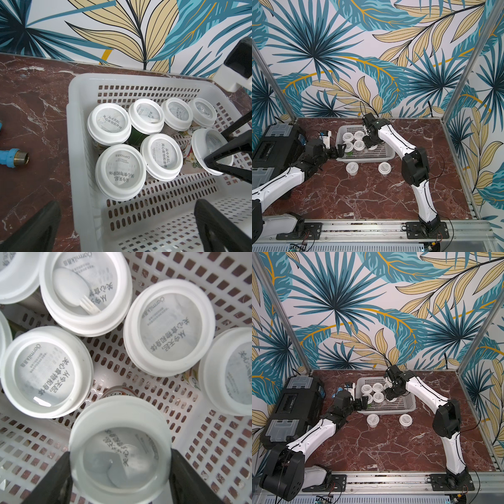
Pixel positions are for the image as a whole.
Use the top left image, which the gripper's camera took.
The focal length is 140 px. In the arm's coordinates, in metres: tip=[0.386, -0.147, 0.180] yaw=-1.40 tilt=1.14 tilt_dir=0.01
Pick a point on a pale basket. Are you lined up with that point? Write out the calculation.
Pale basket: at (76, 131)
Where the gripper would land, going straight down: (93, 224)
Error right in the image ≈ -0.046 m
Error up in the image ≈ 0.084 m
Image right, in the arm's axes = (cos(yaw), sin(yaw)) = (cos(-1.40), sin(-1.40)) = (0.170, -0.985)
Image up, in the arm's axes = (-sin(yaw), cos(yaw)) = (0.985, 0.170)
Move = error right * image right + error up * image up = -0.046 * (0.170, -0.985) + 0.084 * (0.985, 0.170) = (0.075, 0.060) m
Goal = tip + move = (0.386, -0.147) + (0.075, 0.060) = (0.461, -0.087) m
Distance to move = sqrt(0.075^2 + 0.060^2) = 0.096 m
Lined up (within 0.02 m)? 0.096 >= 0.02, so no
